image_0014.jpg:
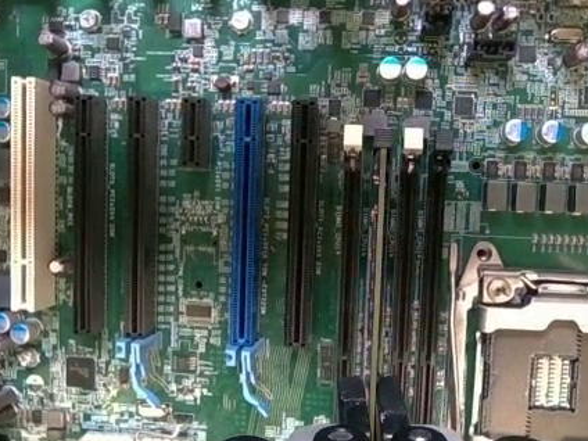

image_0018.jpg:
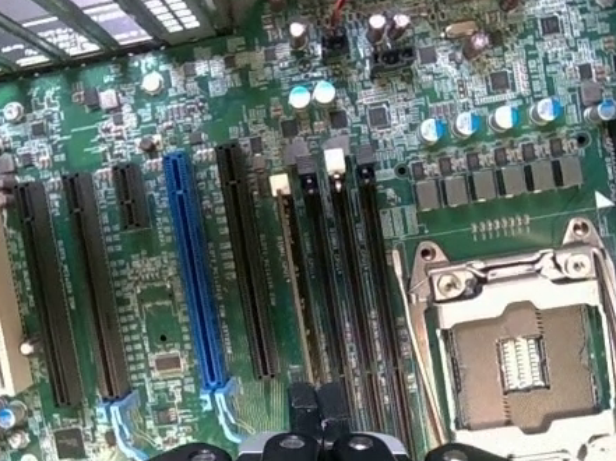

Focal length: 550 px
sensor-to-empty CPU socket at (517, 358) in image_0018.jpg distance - 21 cm
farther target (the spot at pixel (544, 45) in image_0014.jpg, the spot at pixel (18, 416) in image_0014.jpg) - the spot at pixel (18, 416) in image_0014.jpg
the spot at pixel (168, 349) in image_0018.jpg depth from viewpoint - 22 cm
